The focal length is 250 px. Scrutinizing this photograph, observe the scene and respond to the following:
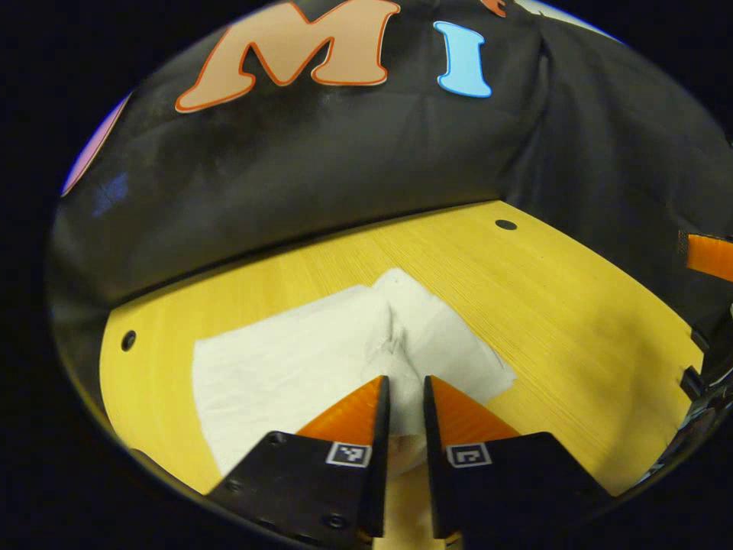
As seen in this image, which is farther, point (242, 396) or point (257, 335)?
point (257, 335)

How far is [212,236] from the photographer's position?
33.7cm

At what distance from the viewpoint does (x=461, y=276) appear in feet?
1.12

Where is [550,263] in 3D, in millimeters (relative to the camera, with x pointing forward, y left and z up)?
(355, -335, 27)

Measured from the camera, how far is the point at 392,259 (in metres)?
0.39

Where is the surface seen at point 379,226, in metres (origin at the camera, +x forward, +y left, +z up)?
(0.472, -0.024, 0.108)

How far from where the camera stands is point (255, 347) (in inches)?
8.57

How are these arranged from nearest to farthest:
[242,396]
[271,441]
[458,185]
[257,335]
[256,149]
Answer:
1. [271,441]
2. [242,396]
3. [257,335]
4. [256,149]
5. [458,185]

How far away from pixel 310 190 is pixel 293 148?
84mm

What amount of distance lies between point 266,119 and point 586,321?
560mm

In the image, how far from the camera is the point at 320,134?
0.30 meters

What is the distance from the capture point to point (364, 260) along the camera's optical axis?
39.0cm

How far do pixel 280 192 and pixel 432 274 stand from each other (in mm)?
274

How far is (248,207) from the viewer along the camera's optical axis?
335 mm

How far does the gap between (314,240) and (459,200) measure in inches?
12.74

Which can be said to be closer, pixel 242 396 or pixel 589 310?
pixel 242 396

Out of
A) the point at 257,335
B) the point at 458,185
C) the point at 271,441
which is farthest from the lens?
the point at 458,185

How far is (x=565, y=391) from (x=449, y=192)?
459 millimetres

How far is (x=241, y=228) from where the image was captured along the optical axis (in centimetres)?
35.5

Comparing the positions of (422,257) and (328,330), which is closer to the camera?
(328,330)

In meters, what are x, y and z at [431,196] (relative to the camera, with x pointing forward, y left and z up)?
(0.461, -0.126, 0.182)

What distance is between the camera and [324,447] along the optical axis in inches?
2.55

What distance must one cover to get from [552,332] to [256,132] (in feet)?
1.65
